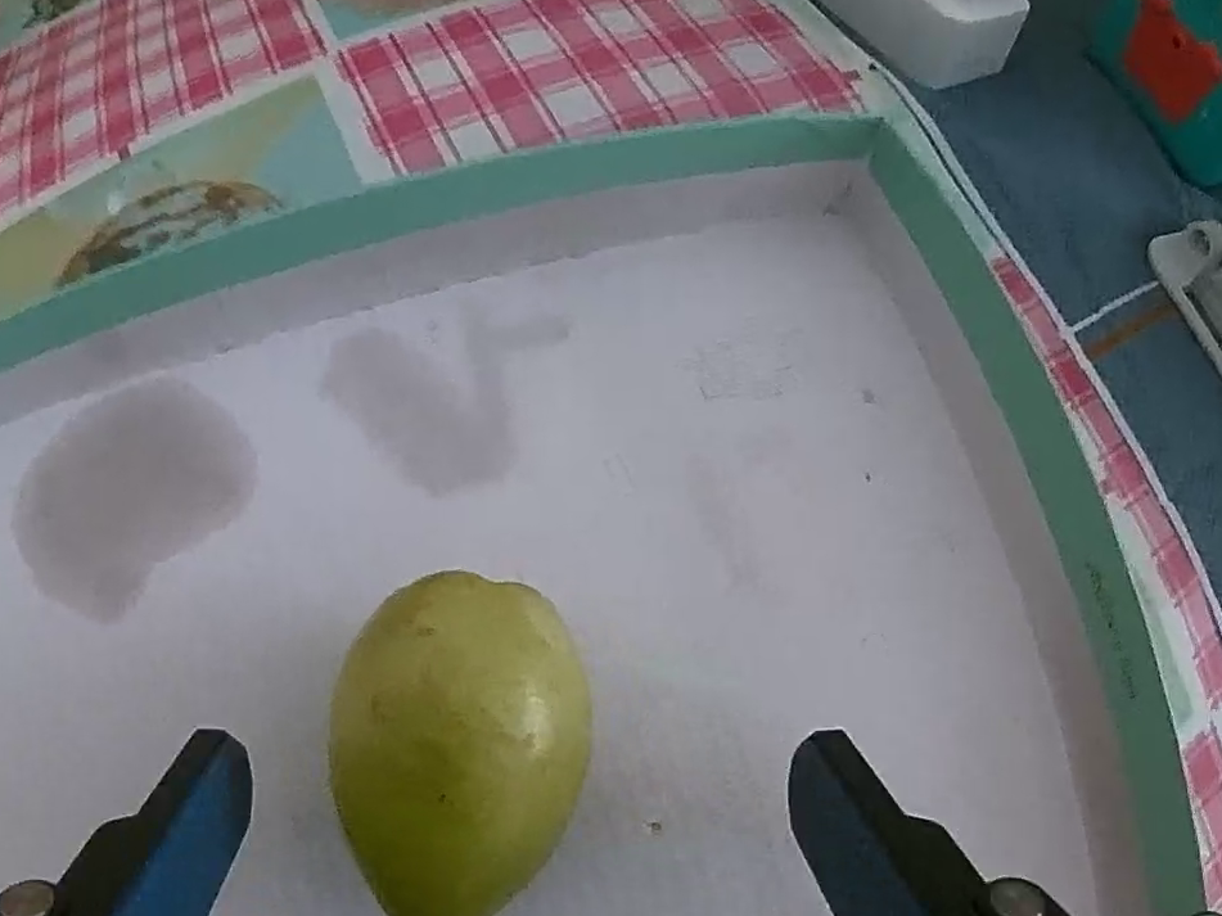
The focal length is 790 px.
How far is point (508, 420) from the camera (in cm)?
15.0
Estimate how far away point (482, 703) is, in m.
0.10
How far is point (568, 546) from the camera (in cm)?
14.1
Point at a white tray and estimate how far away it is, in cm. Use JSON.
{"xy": [699, 409], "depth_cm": 14.8}
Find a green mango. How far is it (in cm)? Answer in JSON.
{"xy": [464, 687], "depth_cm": 10.2}
